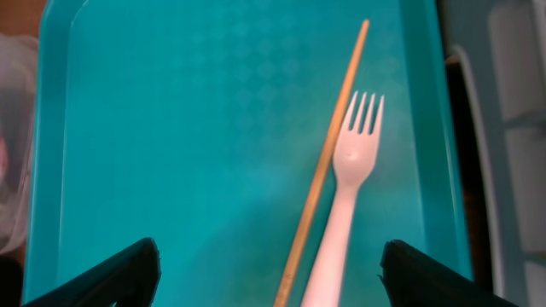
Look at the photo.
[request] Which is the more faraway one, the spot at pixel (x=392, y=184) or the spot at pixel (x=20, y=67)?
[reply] The spot at pixel (x=20, y=67)
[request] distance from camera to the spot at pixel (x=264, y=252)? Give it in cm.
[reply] 18.1 centimetres
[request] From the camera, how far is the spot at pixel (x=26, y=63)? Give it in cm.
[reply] 24.9 centimetres
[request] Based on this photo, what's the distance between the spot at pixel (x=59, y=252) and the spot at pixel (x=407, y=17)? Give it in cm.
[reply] 31.2 centimetres
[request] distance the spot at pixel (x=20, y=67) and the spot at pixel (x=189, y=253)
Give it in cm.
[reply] 22.9 centimetres
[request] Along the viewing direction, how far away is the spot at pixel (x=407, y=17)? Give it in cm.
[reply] 17.2 centimetres
